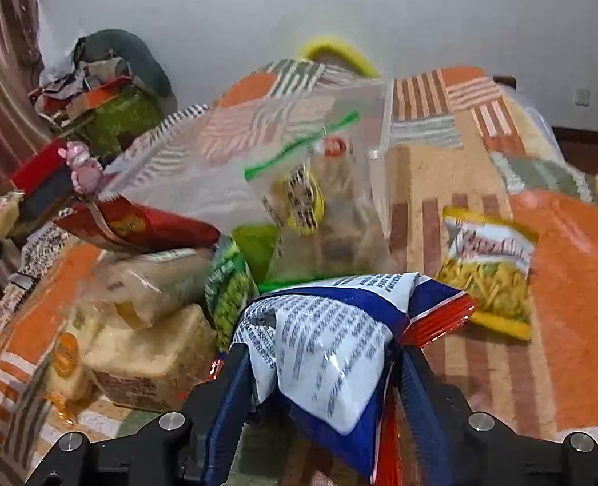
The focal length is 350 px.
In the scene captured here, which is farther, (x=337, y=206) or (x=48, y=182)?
(x=48, y=182)

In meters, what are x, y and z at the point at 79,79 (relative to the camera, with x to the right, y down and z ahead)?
(-1.172, -0.887, 1.469)

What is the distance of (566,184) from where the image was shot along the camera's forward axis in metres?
0.23

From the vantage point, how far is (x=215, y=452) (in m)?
0.07

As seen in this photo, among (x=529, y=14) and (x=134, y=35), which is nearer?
(x=529, y=14)

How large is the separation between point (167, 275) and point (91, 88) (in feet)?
6.00

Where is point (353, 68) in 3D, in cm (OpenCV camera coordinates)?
(23.6, -80.4, 146.9)

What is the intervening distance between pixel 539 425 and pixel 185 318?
19.3cm

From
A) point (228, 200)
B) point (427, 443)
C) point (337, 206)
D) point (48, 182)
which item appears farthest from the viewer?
point (48, 182)

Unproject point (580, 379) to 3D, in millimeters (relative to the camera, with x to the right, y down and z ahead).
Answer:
(140, 66, 125)

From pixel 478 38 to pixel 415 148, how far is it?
1377 millimetres

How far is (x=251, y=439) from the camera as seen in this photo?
148 mm

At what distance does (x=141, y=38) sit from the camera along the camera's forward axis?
1.54m

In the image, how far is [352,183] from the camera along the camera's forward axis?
0.604 ft

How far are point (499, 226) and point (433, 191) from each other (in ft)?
0.27

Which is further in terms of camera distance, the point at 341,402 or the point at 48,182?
the point at 48,182

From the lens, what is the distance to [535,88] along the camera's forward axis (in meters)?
1.27

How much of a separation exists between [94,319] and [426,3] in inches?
63.14

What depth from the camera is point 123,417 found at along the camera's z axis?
0.18 metres

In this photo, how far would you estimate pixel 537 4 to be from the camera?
3.290 feet

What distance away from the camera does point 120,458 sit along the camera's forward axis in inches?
2.51

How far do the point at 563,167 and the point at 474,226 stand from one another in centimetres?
15.4

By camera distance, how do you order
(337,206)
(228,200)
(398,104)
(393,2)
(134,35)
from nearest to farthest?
(337,206)
(228,200)
(398,104)
(393,2)
(134,35)
